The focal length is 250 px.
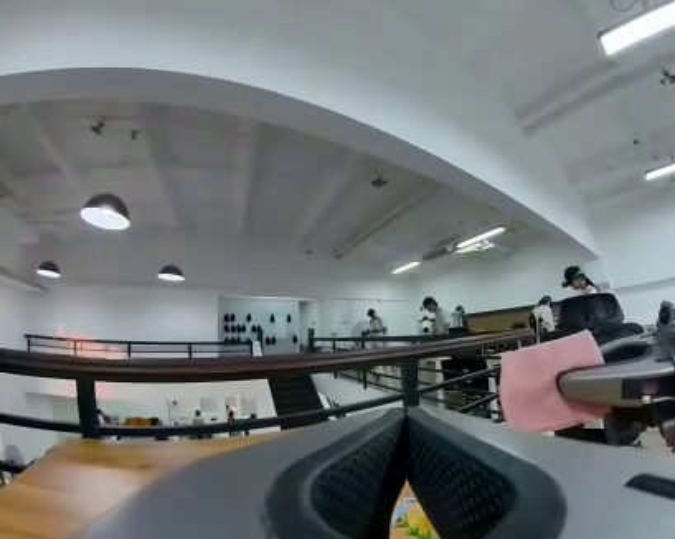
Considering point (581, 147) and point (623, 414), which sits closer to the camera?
point (623, 414)

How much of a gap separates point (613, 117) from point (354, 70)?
10.727 feet

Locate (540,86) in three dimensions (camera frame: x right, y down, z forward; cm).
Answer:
(200.9, -207.4, 178.3)

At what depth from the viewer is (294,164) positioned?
348.4 cm

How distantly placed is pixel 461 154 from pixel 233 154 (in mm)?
2910

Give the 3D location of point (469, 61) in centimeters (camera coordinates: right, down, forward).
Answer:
(112.1, -205.9, 180.5)

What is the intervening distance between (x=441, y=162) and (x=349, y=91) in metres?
0.727

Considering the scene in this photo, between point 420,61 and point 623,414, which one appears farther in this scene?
point 420,61

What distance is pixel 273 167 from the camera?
3.551 m

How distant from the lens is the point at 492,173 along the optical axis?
173.2 cm

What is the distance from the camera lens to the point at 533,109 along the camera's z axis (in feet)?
6.807

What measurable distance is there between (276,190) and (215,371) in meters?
3.737

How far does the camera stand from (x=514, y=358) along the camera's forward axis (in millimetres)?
204

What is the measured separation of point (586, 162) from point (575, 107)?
1204mm

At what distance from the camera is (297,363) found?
2.860 feet

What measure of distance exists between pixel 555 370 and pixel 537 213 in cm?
264.9

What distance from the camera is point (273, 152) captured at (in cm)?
327.1

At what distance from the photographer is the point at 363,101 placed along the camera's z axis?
1295mm

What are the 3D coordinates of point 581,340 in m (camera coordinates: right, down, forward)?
(0.226, 0.066, 0.157)

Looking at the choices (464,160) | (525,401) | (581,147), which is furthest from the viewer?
(581,147)

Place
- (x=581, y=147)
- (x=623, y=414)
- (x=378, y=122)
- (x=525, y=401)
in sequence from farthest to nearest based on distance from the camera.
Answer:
(x=581, y=147) > (x=378, y=122) > (x=525, y=401) > (x=623, y=414)

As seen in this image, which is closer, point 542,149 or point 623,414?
point 623,414

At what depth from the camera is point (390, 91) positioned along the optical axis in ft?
4.675
